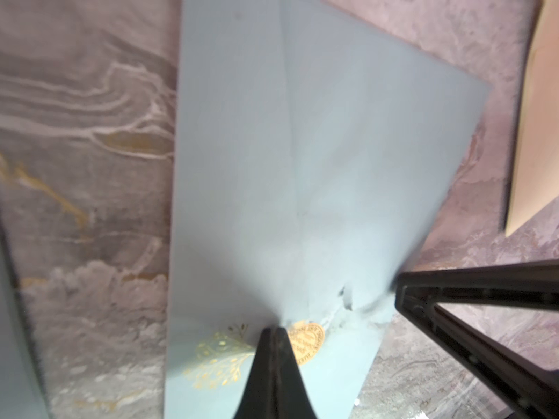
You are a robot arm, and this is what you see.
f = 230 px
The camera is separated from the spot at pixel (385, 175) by 8.7 centimeters.
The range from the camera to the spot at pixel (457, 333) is 9.8 centimeters.
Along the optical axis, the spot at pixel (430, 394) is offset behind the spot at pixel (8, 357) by 14.3 centimeters.
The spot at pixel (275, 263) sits 8.3 centimeters from the camera.
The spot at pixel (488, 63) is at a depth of 8.6 centimeters.
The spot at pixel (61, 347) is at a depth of 6.7 centimeters.
